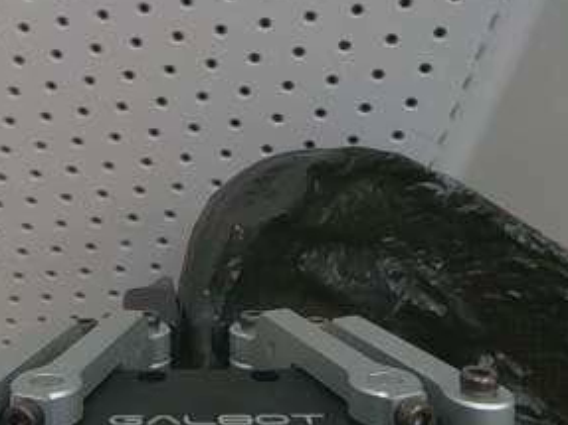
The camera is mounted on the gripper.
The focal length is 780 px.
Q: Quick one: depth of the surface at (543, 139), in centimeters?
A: 89.4cm.
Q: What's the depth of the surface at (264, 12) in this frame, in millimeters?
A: 341mm.
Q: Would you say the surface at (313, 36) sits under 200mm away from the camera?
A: No.
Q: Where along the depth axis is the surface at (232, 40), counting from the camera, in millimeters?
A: 348mm.
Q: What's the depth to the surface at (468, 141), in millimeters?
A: 377mm.
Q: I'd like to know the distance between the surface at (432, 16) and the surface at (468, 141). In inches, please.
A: 2.6in.
